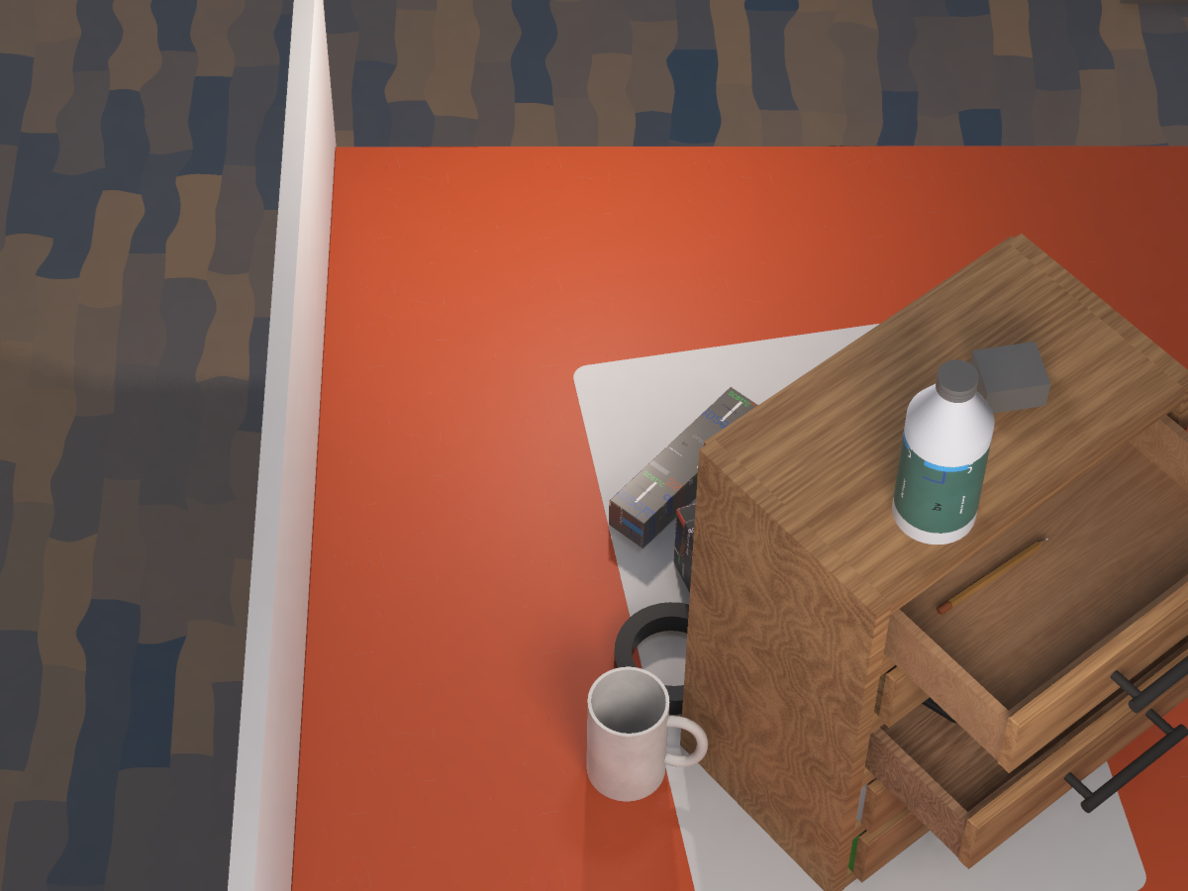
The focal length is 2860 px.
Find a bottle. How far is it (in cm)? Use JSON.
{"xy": [943, 457], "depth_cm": 209.8}
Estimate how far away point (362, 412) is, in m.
2.82
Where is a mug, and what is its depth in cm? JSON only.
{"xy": [640, 750], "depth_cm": 248.8}
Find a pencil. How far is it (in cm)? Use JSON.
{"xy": [990, 577], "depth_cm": 225.9}
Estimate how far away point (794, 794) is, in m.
2.44
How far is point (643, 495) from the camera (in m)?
2.71
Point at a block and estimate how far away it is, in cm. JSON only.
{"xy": [1012, 376], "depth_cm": 224.9}
